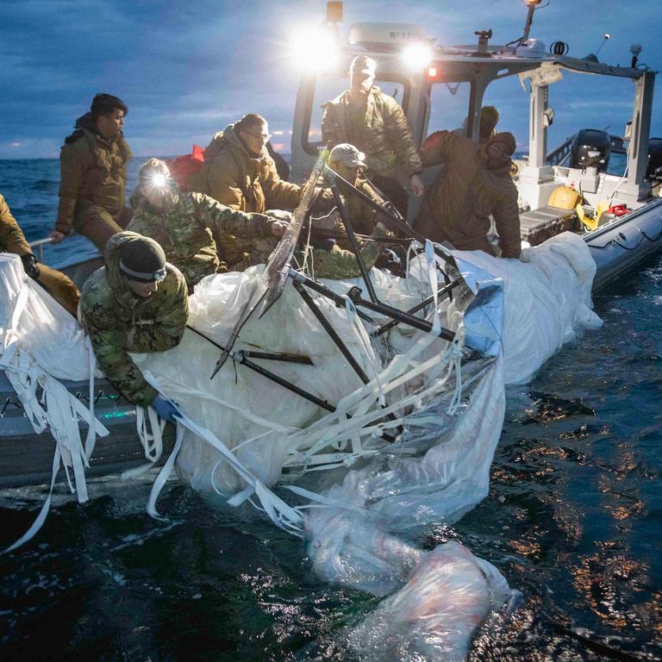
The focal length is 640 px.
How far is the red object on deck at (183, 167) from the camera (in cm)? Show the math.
Endpoints: (193, 144), (193, 190)
Actual size ≈ 35.9 cm
Size in the image = 190 - 144 = 46 px
Distance = focal length · actual size / size in the image = 640 · 35.9 / 46 = 499.5 cm
